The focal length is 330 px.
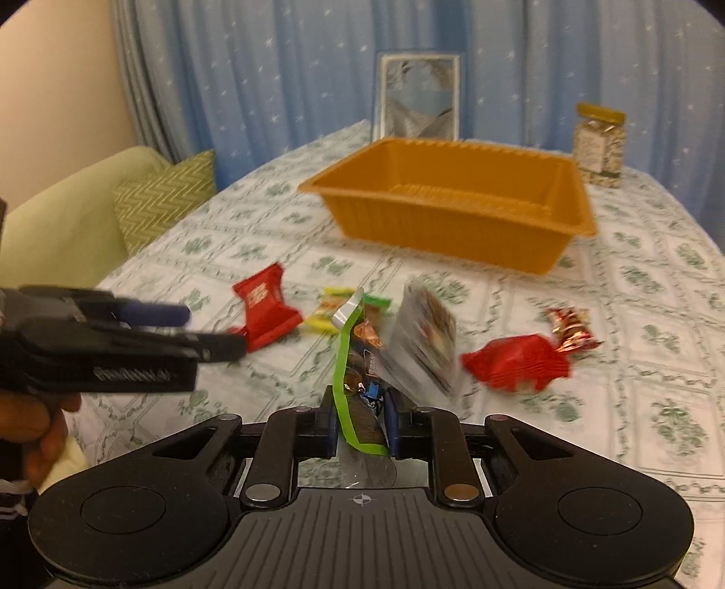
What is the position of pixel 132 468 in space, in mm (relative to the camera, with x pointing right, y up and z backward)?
(-49, -33, -55)

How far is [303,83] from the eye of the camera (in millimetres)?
829

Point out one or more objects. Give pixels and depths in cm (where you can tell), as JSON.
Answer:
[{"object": "silver packet", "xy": [428, 344]}, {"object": "orange tray", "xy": [458, 212], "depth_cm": 25.0}]

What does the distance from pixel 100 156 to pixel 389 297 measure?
1543mm

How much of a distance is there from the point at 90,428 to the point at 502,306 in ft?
1.11

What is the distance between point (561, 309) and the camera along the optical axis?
0.723ft

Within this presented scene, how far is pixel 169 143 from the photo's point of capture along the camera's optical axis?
1.14 metres

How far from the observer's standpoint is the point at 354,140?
71.8 cm

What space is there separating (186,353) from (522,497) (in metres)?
0.14

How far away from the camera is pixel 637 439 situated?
14.1 cm

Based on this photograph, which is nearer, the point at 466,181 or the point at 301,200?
the point at 466,181

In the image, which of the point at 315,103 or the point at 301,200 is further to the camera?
the point at 315,103

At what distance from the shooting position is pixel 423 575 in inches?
1.48

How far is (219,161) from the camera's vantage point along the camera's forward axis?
44.65 inches

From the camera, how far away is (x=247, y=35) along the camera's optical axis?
0.75m

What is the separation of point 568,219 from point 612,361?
0.14 metres

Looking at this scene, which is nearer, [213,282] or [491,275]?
[491,275]

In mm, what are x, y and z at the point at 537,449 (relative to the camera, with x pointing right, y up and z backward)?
(44, -34, -73)
